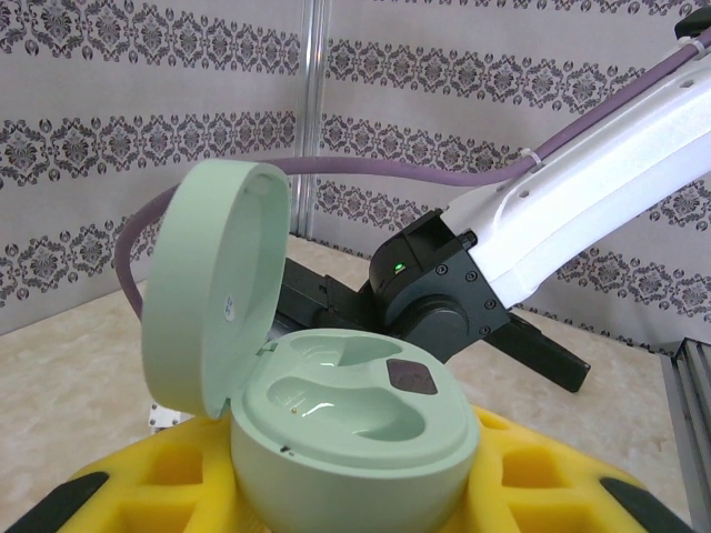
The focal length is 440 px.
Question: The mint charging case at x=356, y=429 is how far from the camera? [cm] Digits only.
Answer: 7.2

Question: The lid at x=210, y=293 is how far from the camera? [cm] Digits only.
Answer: 6.5

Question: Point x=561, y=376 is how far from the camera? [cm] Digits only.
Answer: 53.4

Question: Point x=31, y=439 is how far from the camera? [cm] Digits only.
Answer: 38.1

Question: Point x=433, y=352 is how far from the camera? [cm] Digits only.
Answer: 23.9

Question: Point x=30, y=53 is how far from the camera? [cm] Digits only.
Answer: 45.3

